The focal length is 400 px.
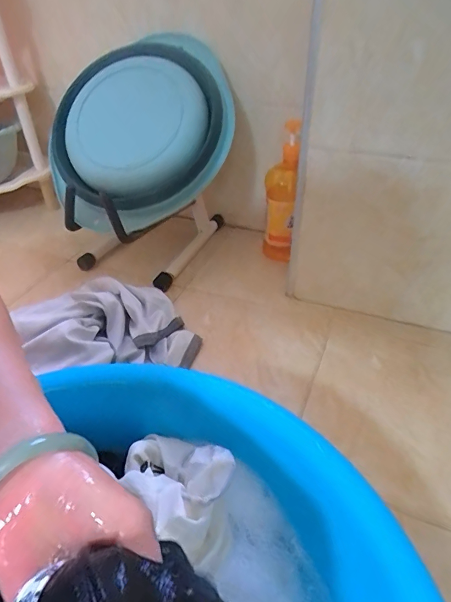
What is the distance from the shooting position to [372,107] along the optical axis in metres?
0.533

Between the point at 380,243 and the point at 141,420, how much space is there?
462 mm

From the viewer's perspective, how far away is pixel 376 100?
514 millimetres

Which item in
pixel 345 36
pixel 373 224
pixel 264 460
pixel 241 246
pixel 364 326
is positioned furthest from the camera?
pixel 241 246

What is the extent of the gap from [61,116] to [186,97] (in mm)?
253

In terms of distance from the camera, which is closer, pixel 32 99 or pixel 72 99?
pixel 72 99

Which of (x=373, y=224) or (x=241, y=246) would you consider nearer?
(x=373, y=224)

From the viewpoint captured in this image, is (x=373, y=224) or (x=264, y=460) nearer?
(x=264, y=460)

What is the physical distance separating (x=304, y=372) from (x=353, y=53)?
0.444 metres

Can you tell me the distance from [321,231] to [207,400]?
40.5cm

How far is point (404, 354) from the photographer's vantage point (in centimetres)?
65.4

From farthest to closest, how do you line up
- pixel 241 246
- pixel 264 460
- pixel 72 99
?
pixel 241 246
pixel 72 99
pixel 264 460

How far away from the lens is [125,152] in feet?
2.554

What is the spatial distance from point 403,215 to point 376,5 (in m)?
0.285

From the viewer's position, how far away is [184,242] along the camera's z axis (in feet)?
3.049

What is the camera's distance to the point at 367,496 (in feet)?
1.002

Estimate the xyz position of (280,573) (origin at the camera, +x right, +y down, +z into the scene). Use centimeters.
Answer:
(4.8, 24.0, 35.4)

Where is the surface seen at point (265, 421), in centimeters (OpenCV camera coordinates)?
(3.7, 11.1, 37.2)

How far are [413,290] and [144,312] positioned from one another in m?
0.460

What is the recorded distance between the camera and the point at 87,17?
83.1cm

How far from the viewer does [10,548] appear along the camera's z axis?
0.202 metres

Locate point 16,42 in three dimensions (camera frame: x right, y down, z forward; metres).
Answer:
(-0.497, -0.614, 0.953)

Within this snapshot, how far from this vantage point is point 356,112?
558mm
